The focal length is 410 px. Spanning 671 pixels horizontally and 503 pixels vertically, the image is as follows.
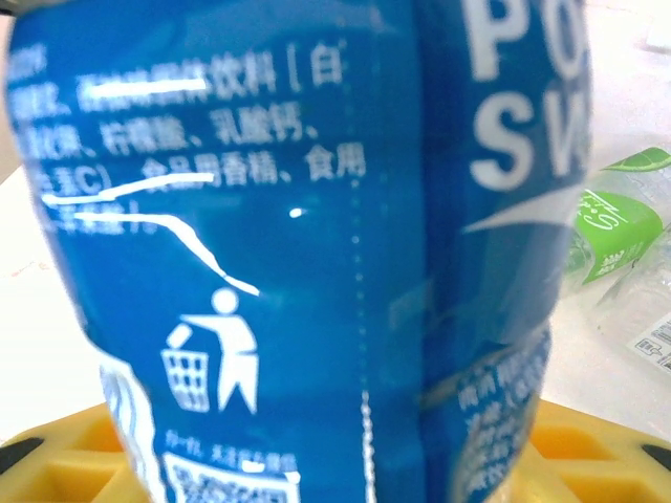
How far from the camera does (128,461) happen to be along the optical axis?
58 millimetres

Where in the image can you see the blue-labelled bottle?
[316, 210]

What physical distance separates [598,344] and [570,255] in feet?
0.21

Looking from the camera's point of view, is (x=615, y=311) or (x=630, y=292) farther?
(x=615, y=311)

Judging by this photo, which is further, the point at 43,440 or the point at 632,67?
the point at 632,67

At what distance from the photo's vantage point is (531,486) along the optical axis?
54mm

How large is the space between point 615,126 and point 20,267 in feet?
1.92

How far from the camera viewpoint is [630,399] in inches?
9.46

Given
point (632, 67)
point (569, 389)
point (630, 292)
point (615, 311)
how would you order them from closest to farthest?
point (630, 292) → point (615, 311) → point (569, 389) → point (632, 67)

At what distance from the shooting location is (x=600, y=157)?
1.042 ft

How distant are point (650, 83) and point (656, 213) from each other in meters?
0.18

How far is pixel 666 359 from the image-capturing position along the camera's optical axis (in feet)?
0.73

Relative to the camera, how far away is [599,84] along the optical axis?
350 mm

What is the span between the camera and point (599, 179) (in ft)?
0.82

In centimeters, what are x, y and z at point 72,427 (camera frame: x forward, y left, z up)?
(6.7, 4.3, -2.9)

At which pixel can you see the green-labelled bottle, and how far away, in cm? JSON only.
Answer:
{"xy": [619, 220], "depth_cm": 23.3}

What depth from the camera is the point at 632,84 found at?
34.1 cm

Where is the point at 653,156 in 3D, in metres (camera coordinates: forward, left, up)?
(0.248, -0.194, 0.058)
